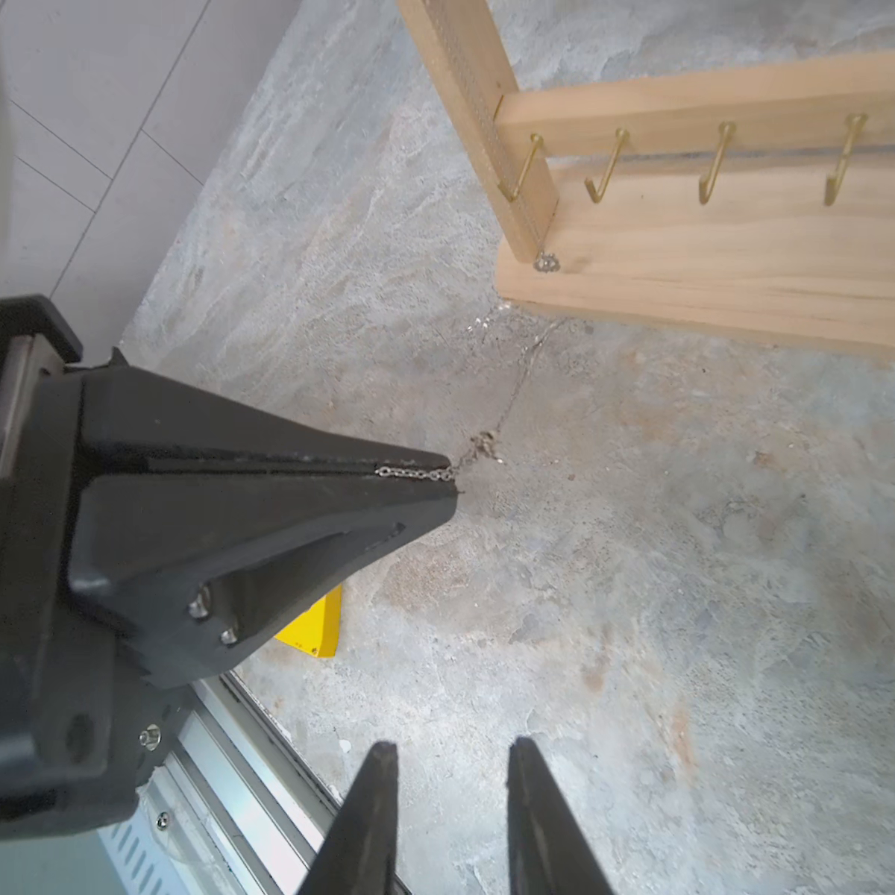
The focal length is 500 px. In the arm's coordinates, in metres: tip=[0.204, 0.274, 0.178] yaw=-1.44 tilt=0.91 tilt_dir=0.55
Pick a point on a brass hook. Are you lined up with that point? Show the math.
Brass hook: at (857, 119)
Spot straight below the gripper: (619, 707)
Error right in the picture ≈ 0.114 m
Error up in the picture ≈ 0.181 m
Picture right, in the arm's axes = (cos(yaw), sin(yaw)) = (cos(-1.44), sin(-1.44)) = (0.130, -0.991)
Picture up, in the arm's axes = (-sin(yaw), cos(yaw)) = (0.991, 0.130)
Move = error right × picture right + error up × picture up = 0.114 × (0.130, -0.991) + 0.181 × (0.991, 0.130) = (0.194, -0.089) m
Target = tip + move = (0.204, 0.274) + (0.194, -0.089) = (0.398, 0.185) m
Distance to move = √(0.194² + (-0.089)²) = 0.213 m
Lined up (within 0.02 m)? 0.213 ≥ 0.02, so no
